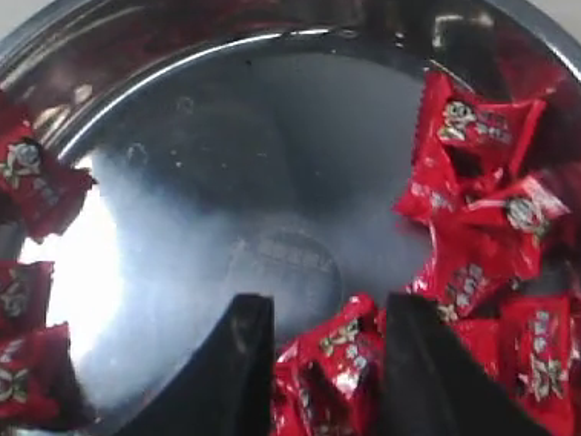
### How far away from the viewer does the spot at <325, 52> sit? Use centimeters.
Looking through the camera, the spot at <325, 52> is about 27.2 centimeters away.

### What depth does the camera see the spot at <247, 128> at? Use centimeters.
The camera is separated from the spot at <247, 128> by 26.8 centimeters.

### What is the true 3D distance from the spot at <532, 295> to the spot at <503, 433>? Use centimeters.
Between the spot at <532, 295> and the spot at <503, 433>, the distance is 15.0 centimeters.

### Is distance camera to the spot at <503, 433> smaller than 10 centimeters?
Yes.

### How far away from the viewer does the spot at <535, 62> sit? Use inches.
From the lens, the spot at <535, 62> is about 9.0 inches away.

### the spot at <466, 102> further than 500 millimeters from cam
No.

